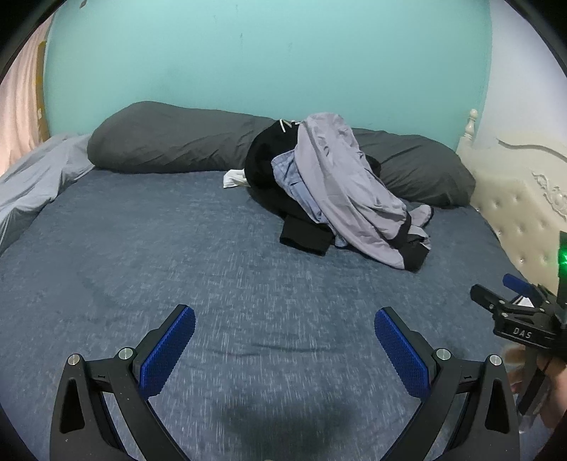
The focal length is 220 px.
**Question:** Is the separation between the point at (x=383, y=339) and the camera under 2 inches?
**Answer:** No

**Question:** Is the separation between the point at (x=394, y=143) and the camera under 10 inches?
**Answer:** No

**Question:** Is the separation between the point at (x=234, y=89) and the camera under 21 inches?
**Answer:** No

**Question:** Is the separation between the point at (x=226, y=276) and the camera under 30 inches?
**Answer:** Yes

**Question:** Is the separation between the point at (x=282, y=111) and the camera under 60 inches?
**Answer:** Yes

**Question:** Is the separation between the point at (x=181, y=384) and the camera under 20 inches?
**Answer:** Yes

